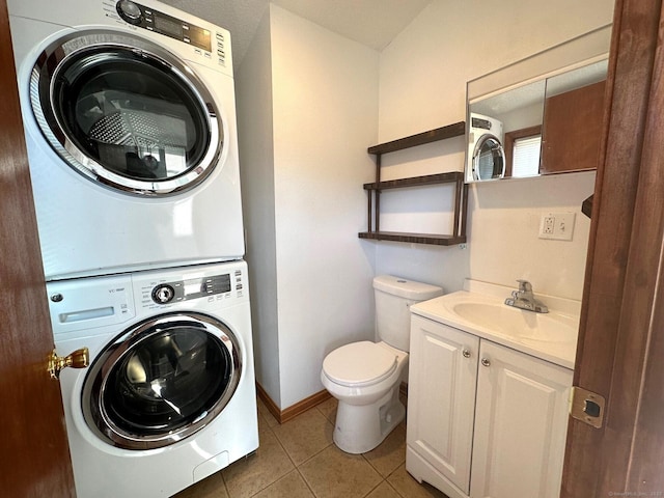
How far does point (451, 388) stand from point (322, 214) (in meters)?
1.13

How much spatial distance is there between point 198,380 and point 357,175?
4.82 ft

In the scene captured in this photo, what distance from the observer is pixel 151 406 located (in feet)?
3.58

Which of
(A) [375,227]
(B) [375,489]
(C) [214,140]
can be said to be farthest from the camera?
(A) [375,227]

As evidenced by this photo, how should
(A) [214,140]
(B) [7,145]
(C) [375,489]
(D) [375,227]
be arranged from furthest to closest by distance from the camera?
(D) [375,227], (C) [375,489], (A) [214,140], (B) [7,145]

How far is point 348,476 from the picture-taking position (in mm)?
1321

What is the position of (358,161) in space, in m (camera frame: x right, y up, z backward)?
(0.18, 0.59, -1.84)

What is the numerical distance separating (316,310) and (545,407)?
1177 mm

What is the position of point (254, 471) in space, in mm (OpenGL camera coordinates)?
(-384, -1104, -1346)

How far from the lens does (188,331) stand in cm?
110

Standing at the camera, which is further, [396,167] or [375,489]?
[396,167]

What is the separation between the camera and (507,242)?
1.32 metres

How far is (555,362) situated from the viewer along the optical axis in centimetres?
81

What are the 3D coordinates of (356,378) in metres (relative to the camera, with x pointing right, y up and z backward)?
(0.12, -0.64, -1.34)

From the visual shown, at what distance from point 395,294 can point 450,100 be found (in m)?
1.13

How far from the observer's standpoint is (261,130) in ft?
5.15

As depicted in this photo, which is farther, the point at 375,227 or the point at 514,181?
the point at 375,227

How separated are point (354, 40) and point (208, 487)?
256cm

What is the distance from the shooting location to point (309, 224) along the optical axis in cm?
165

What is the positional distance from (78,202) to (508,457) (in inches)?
65.8

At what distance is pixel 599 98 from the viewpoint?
100 cm

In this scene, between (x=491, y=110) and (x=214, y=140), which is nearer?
(x=214, y=140)

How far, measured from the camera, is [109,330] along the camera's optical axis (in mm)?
916
